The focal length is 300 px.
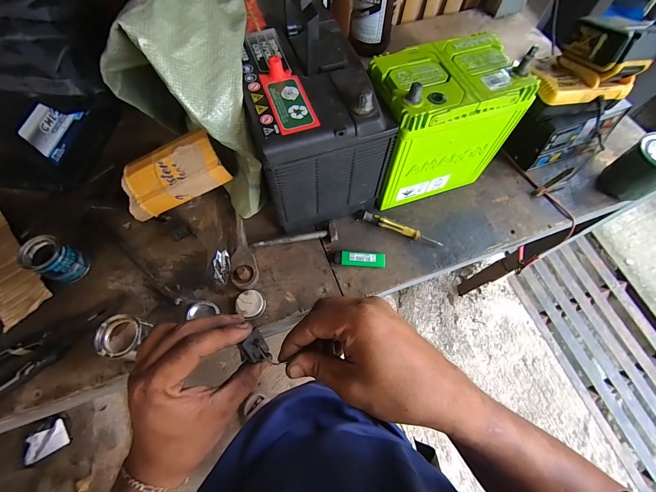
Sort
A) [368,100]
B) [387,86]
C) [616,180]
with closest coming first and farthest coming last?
[368,100]
[387,86]
[616,180]

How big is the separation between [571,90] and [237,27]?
49.1 centimetres

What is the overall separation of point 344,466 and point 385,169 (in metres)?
0.37

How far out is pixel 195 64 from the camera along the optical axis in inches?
13.23

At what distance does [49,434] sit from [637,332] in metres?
2.44

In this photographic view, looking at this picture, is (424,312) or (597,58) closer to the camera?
(597,58)

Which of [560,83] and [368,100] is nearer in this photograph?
[368,100]

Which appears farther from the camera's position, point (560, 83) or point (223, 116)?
point (560, 83)

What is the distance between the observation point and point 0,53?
0.39 m

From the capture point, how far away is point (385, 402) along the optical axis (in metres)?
0.20

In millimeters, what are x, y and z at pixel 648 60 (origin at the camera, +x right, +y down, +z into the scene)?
(457, -264, 427)

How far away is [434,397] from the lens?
0.20 meters

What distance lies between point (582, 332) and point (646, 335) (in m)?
0.24

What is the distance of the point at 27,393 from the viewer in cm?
40.3

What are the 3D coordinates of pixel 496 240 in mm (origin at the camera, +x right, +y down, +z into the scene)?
(286, -10, 511)

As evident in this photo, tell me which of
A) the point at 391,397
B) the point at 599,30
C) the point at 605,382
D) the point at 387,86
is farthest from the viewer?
the point at 605,382

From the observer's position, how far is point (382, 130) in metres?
0.36

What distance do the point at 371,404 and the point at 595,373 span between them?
1.53 meters

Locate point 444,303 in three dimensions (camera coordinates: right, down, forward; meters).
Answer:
(0.534, 0.263, 1.378)

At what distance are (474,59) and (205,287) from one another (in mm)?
504

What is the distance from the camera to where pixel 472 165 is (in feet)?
1.65

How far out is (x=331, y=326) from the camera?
0.728ft

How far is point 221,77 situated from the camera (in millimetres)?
347
